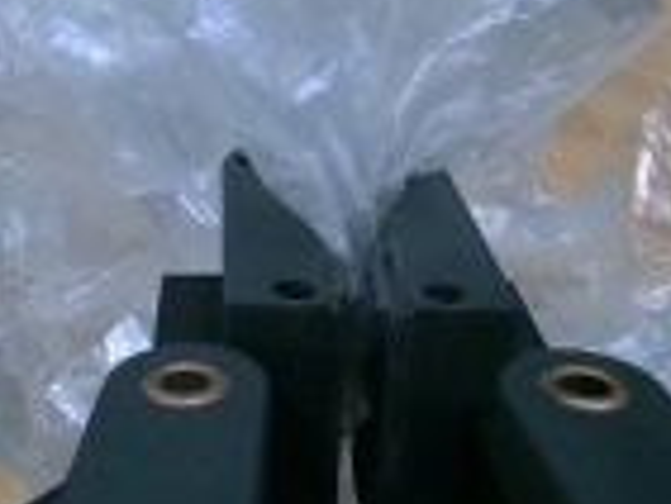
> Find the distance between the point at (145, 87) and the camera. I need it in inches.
4.7 inches
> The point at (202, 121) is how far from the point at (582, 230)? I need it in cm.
5.4 centimeters
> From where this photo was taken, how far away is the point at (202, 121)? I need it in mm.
117 millimeters
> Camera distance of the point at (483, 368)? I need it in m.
0.082 meters
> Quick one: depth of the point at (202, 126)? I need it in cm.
11.8 centimeters
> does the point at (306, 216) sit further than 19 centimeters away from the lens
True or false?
False
